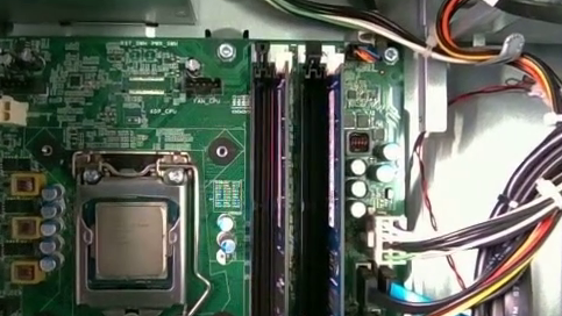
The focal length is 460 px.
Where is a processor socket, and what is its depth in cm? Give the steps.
Pixel: (129, 228)
Edge pixels: (130, 202), (130, 280)
Apparent span = 280 - 202 = 78 px
Actual span ≈ 3.3 cm
Distance from the camera = focal length · actual span / apparent span = 460 · 3.3 / 78 = 19.5 cm
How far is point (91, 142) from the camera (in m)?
0.198
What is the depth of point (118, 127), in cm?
19.9
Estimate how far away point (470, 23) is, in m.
0.173
